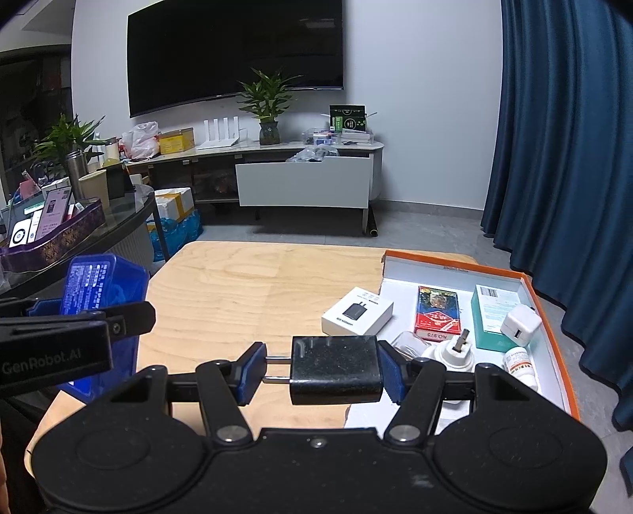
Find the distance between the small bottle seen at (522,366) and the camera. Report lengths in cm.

approximately 24.8 centimetres

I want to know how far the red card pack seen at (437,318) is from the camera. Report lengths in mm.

approximately 337 millimetres

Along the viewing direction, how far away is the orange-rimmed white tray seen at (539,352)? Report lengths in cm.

approximately 27.7 centimetres

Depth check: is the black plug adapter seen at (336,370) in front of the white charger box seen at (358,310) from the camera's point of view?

yes

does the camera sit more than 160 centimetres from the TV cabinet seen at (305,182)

no

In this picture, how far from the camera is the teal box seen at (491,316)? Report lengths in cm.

approximately 31.7 centimetres

